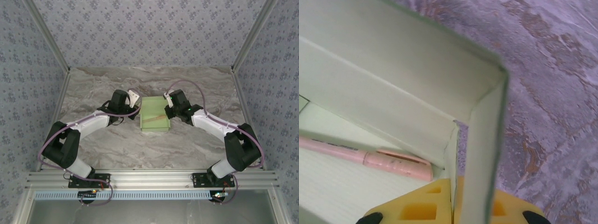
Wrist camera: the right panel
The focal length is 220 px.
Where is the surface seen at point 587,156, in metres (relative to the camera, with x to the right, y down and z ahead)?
(0.131, 0.042, 0.206)

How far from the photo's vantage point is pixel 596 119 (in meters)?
0.216

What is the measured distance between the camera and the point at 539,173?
200 millimetres

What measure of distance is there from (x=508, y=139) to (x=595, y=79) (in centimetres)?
11.7

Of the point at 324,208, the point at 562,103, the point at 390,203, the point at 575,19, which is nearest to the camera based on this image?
the point at 390,203

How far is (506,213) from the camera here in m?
0.065

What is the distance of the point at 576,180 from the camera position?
0.655ft

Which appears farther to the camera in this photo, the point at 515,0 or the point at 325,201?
the point at 515,0

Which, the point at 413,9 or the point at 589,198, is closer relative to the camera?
the point at 589,198

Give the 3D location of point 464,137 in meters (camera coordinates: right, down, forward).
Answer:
(0.015, 0.024, 0.205)

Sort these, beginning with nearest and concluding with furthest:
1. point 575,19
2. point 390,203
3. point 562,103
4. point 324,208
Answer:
point 390,203 < point 324,208 < point 562,103 < point 575,19

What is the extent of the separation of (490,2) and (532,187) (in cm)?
20.2

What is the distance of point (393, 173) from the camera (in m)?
0.190

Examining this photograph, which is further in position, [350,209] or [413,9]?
[413,9]

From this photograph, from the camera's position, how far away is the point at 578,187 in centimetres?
19.8

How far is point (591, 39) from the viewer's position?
240 mm

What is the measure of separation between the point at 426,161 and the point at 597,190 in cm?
15.8

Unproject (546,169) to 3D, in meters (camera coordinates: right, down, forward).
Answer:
(0.090, 0.053, 0.201)

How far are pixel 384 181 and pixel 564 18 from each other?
0.257 metres

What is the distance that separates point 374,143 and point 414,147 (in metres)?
0.044

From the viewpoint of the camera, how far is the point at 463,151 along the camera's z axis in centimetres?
20.2

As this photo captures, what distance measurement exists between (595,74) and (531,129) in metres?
0.098

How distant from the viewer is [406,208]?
7.1 cm
